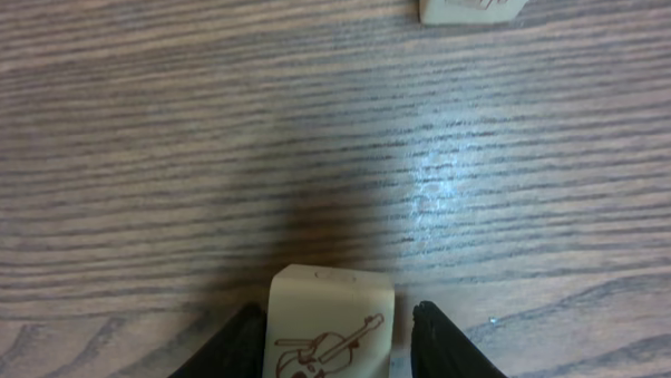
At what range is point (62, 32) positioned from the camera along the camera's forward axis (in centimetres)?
12.8

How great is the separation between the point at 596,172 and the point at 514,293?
0.046 meters

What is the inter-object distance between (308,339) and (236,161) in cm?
6.3

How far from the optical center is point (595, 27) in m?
0.115

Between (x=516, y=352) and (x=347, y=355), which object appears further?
(x=516, y=352)

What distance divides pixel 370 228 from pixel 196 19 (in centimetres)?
9.3

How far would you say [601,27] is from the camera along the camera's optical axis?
115 mm

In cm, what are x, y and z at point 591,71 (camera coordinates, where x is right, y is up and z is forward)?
(8.1, 3.7, 11.4)

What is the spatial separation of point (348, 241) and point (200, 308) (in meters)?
0.053

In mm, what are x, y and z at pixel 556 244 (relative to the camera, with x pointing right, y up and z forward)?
(68, -17, 111)

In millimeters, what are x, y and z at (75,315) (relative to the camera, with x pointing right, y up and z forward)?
(-88, -43, 120)

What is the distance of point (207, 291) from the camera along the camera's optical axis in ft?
0.386

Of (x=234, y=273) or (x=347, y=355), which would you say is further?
(x=234, y=273)

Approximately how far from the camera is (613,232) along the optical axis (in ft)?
0.361

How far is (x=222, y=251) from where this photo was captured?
0.118m

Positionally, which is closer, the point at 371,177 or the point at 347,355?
the point at 347,355

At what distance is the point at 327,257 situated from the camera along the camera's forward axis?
0.116m

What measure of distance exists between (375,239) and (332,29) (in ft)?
0.232

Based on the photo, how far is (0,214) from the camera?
0.125m

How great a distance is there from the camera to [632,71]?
11.3cm
